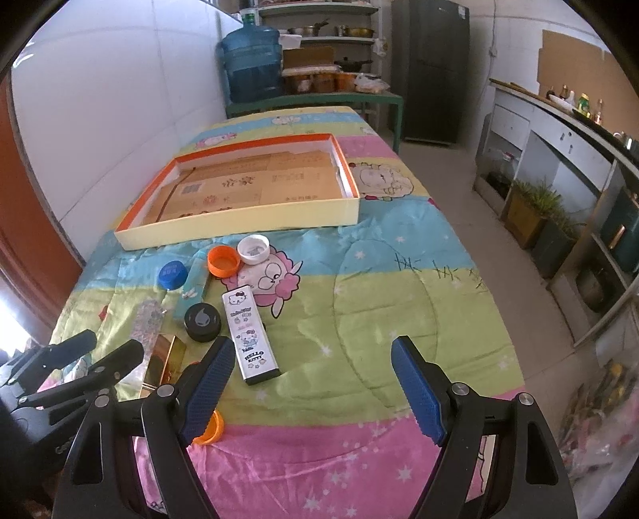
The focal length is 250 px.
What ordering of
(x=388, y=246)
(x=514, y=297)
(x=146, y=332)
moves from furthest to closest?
(x=514, y=297) → (x=388, y=246) → (x=146, y=332)

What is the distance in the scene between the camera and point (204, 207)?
29.3cm

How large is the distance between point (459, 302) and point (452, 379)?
2.78 inches

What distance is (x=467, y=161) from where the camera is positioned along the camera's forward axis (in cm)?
161.7

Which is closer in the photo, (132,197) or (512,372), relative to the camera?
(512,372)

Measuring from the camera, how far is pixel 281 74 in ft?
2.775

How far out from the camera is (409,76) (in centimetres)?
136.8

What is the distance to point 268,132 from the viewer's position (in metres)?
0.514

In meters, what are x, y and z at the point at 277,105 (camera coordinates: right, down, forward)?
(-0.167, -0.740, 0.896)

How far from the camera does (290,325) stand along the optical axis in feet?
0.595

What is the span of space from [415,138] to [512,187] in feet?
3.833

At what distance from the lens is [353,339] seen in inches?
6.77

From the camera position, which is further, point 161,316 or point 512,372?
point 161,316

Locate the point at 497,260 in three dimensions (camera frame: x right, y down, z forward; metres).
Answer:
(0.823, -0.056, 0.891)

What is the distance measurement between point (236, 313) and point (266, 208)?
10.8 cm

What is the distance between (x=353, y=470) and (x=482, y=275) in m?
1.000

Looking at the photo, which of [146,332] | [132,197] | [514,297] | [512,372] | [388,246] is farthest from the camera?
[514,297]

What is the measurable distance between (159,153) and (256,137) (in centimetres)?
24.2

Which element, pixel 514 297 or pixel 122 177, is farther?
pixel 514 297

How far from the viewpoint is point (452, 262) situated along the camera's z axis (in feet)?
0.706

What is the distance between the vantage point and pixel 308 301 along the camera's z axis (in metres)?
0.195

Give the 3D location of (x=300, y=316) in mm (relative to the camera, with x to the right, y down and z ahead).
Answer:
(-12, 33, 186)

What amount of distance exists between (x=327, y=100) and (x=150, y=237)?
3.266ft
